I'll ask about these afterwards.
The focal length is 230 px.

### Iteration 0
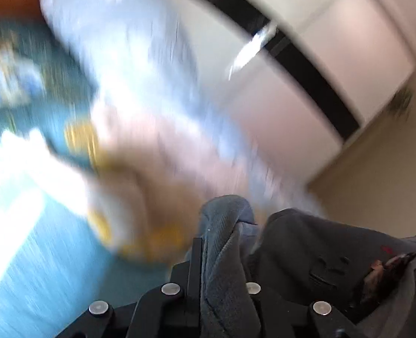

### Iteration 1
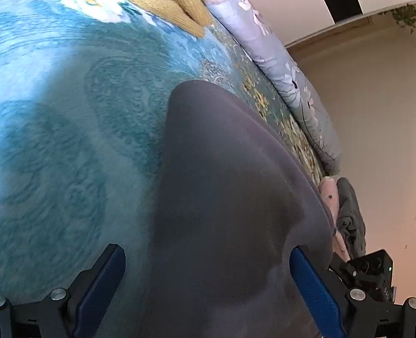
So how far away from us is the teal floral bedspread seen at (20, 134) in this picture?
9.3 cm.

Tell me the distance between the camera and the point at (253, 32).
52.2 cm.

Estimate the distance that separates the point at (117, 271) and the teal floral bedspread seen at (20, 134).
8.7 cm.

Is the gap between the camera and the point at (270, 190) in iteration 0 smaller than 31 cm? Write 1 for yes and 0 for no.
0

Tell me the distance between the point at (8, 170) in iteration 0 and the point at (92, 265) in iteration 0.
15.5 cm.

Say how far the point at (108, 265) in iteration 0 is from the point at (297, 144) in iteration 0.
186.1 cm.

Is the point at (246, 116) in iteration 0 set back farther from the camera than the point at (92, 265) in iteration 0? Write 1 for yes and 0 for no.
1

